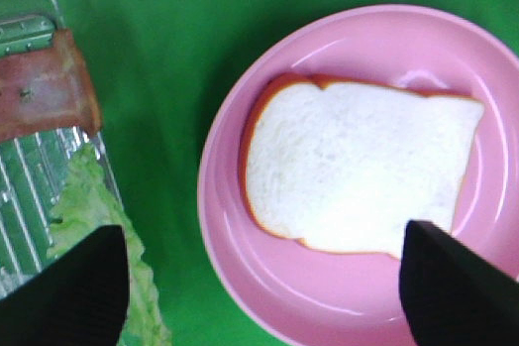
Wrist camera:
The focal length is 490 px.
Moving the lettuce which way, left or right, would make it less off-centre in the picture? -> right
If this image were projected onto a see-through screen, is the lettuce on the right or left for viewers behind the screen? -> right
